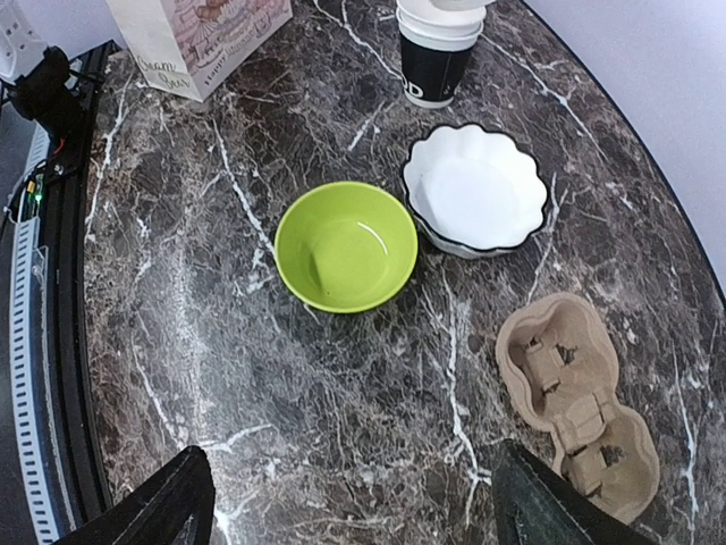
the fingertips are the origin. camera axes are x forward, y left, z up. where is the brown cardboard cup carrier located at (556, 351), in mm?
(219, -183, -18)

